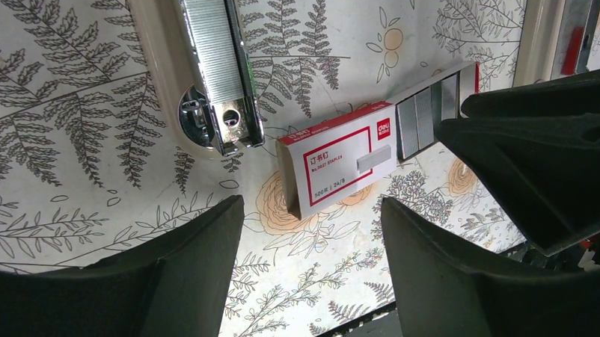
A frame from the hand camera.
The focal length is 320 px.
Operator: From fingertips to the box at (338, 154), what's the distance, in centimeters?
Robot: Approximately 2.5 centimetres.
